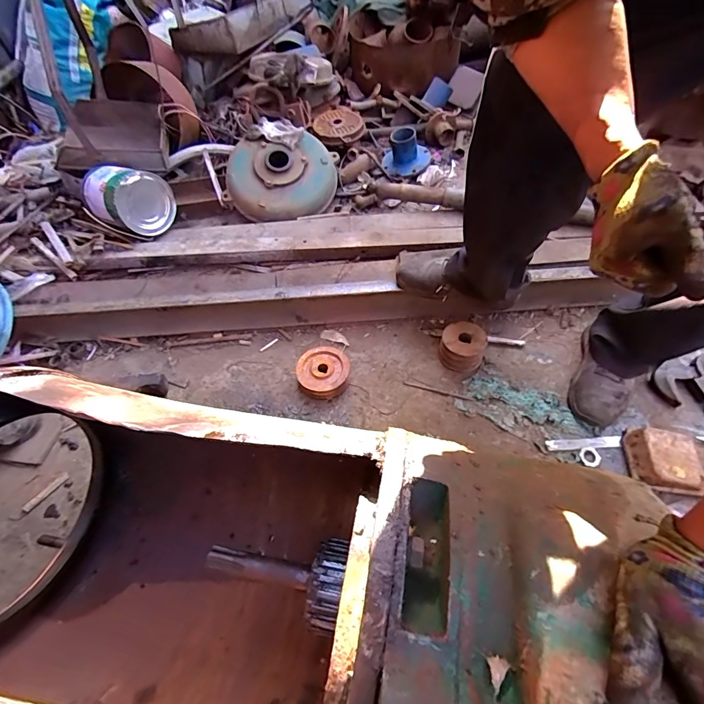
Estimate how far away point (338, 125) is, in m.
1.313
